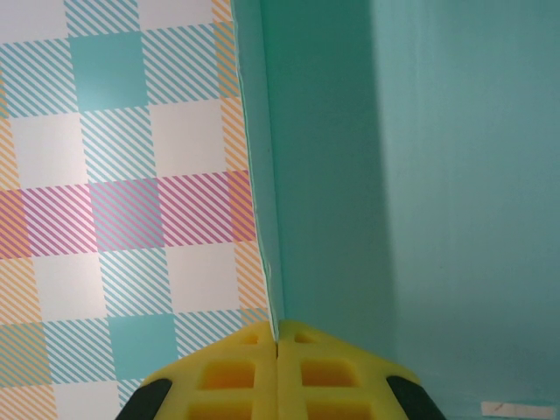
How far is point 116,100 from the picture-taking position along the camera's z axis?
41.6 centimetres

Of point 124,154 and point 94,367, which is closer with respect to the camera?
point 124,154

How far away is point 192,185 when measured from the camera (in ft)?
1.39

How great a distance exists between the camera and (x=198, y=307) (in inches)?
17.34

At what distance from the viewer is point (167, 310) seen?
442mm

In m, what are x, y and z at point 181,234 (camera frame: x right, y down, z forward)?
(-0.117, 0.029, 0.431)

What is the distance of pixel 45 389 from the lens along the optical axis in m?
0.46

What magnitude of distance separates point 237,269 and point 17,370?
1.084ft

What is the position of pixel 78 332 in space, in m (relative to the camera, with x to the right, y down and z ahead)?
(-0.259, 0.159, 0.449)

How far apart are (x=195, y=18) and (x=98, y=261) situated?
1.057ft

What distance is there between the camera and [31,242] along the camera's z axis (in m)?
0.44

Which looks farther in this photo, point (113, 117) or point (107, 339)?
point (107, 339)

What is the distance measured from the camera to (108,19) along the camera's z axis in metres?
0.41

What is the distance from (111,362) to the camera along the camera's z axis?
17.80 inches

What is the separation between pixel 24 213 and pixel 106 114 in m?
0.17

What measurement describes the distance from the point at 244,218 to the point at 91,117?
225mm
